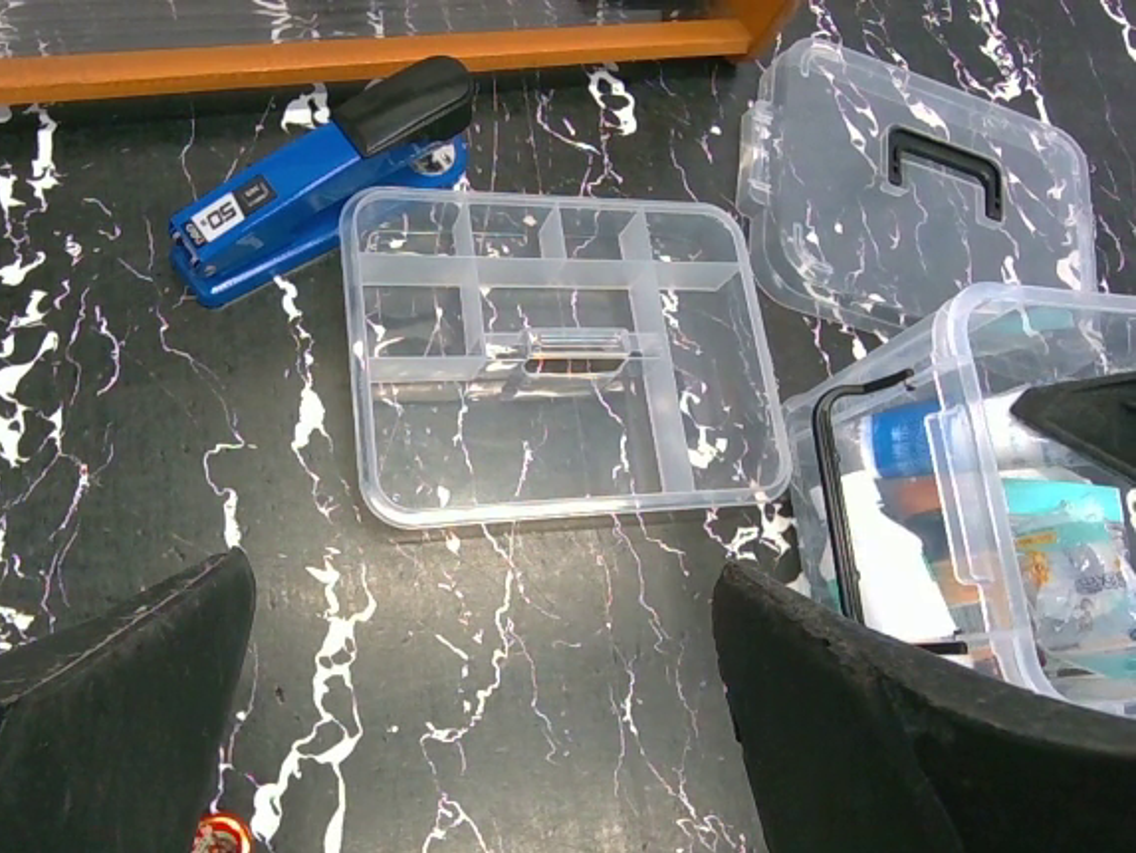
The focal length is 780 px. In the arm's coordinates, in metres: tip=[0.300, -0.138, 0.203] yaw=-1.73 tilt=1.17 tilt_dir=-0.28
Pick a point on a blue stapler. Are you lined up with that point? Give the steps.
Blue stapler: at (270, 219)
Spot straight below the gripper: (363, 648)
Error right in the picture ~ -0.052 m
Error up in the picture ~ 0.170 m
Picture right, in the arm's axes = (cos(yaw), sin(yaw)) = (cos(-1.73), sin(-1.73)) = (-0.159, -0.987)
Picture up, in the arm's axes = (-sin(yaw), cos(yaw)) = (0.987, -0.159)
Move = error right * picture right + error up * picture up = -0.052 * (-0.159, -0.987) + 0.170 * (0.987, -0.159) = (0.176, 0.024) m
Target = tip + move = (0.300, -0.138) + (0.176, 0.024) = (0.476, -0.114) m
Length of the move = sqrt(0.176**2 + 0.024**2) = 0.178 m
Lined up (within 0.02 m)? 0.178 >= 0.02, so no
